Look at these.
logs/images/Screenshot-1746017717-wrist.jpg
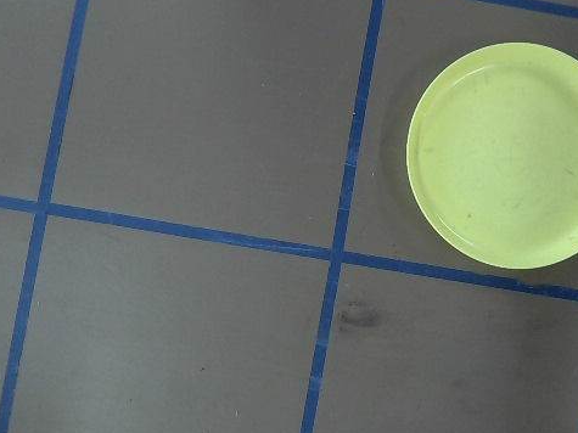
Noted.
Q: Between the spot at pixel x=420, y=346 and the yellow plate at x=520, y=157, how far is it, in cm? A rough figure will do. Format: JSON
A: {"estimate_cm": 18}
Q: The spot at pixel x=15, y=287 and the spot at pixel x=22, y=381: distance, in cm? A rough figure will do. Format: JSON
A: {"estimate_cm": 8}
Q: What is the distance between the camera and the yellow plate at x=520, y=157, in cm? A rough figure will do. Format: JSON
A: {"estimate_cm": 46}
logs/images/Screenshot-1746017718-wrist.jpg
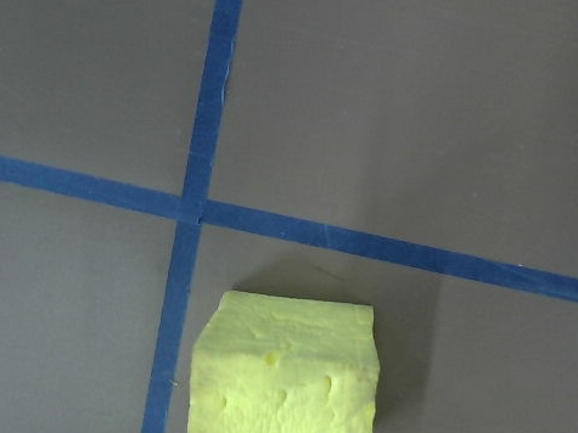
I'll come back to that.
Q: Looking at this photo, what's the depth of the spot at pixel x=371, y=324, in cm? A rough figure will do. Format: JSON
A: {"estimate_cm": 22}
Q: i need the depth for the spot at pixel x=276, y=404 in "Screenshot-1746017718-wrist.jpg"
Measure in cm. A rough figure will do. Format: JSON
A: {"estimate_cm": 18}
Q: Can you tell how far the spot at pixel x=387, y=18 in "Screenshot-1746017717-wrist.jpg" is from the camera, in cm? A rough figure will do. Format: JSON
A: {"estimate_cm": 48}
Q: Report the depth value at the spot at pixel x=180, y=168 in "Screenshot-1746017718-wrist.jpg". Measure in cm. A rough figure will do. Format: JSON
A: {"estimate_cm": 23}
